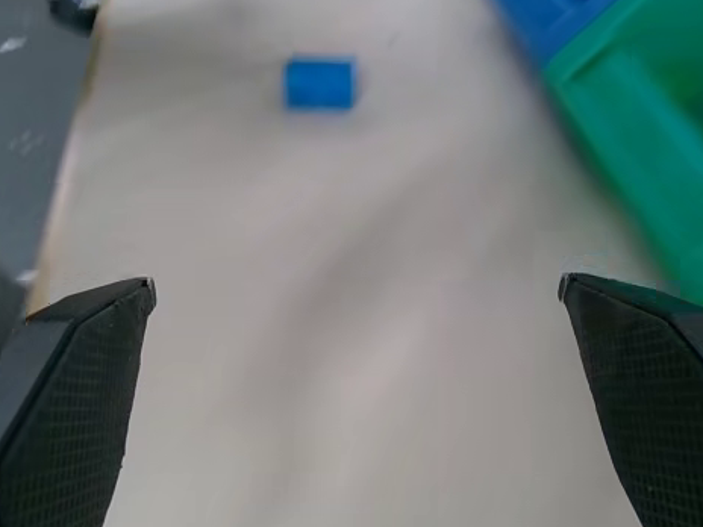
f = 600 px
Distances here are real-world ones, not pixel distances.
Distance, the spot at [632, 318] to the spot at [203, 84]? 24.3 cm
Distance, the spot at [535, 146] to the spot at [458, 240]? 6.6 cm
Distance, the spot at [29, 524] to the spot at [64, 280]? 15.6 cm
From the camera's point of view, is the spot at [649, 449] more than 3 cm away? yes
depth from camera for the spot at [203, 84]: 28.0 cm
